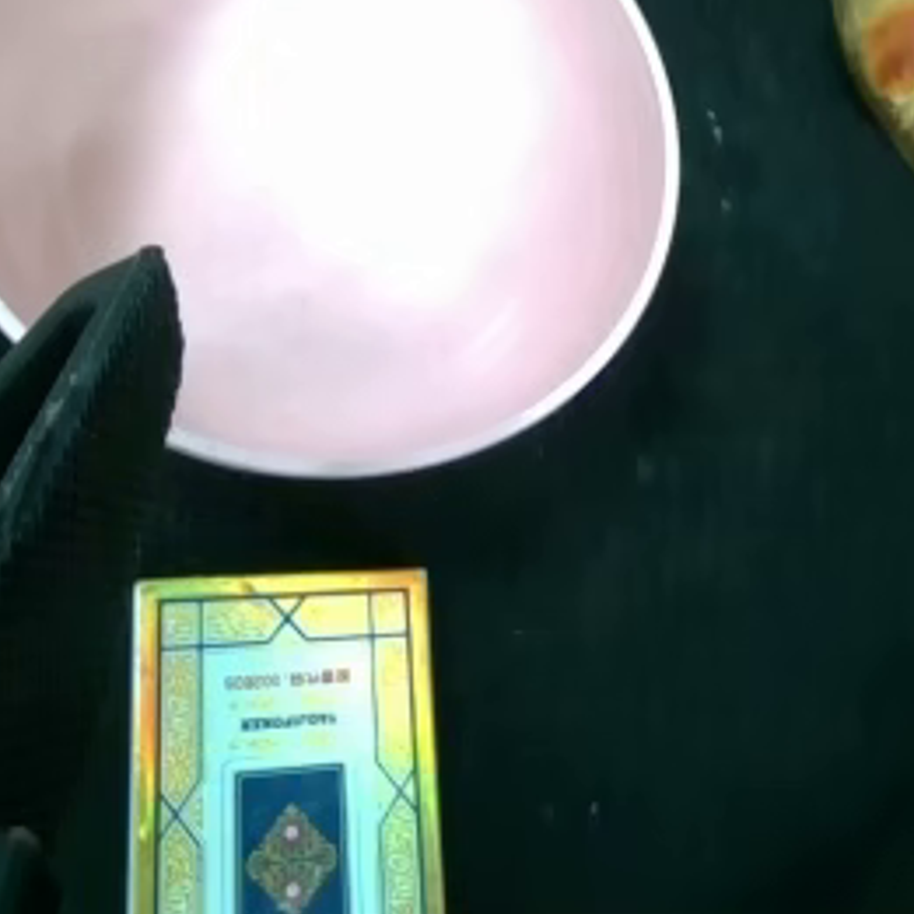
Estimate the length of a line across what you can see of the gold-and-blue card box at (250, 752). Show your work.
True size ≈ 5.9 cm
Edges: (132, 757), (433, 745)
Apparent size = √((433 − 132)² + (757 − 745)²) = 301 px
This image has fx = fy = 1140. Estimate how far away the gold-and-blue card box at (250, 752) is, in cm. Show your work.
Distance = focal length × true size ÷ apparent size = 1140 × 5.9 ÷ 301 = 22.3 cm
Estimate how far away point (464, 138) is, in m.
0.282
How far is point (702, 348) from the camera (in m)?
0.306
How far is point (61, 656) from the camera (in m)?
0.089
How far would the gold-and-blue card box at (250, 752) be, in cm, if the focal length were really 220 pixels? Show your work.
Distance = focal length × true size ÷ apparent size = 220 × 5.9 ÷ 301 = 4.3 cm
